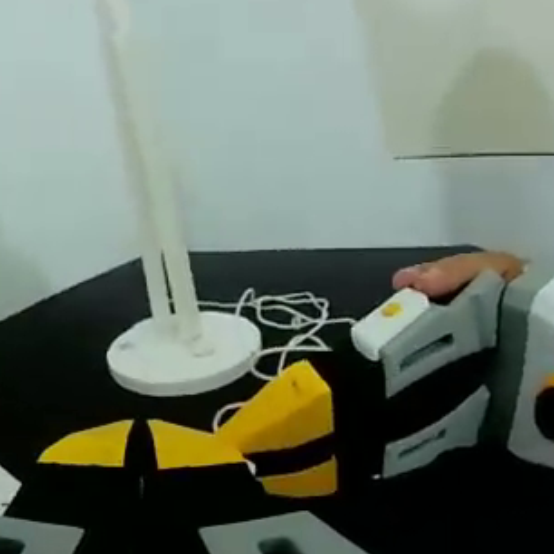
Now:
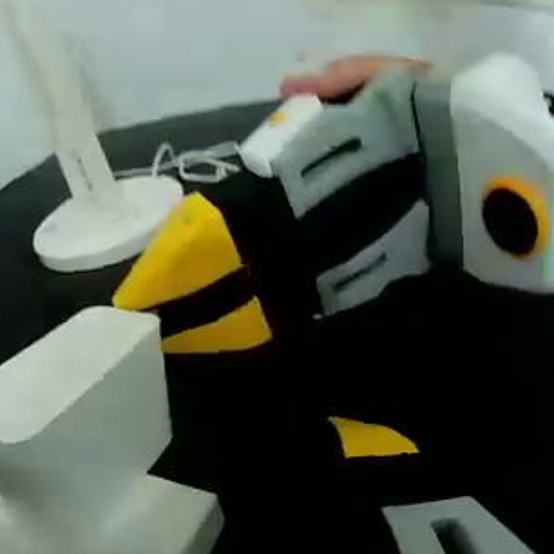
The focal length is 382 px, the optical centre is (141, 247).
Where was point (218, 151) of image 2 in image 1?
[293, 298]
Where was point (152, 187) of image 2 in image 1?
[233, 326]
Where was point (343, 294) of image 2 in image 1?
[403, 460]
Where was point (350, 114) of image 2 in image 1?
[449, 314]
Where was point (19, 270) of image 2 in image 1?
[87, 381]
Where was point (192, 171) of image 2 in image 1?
[269, 316]
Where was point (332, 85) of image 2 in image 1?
[439, 287]
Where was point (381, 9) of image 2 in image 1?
[459, 161]
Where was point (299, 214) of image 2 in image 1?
[390, 394]
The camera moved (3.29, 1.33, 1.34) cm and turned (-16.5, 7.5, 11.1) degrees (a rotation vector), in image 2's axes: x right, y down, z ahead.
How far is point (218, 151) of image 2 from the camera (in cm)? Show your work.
In image 1: (293, 298)
Lens distortion: too large to triangulate
Depth ≈ 43.4 cm
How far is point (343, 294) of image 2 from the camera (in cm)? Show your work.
In image 1: (403, 460)
Lens distortion: too large to triangulate
Depth ≈ 13.5 cm
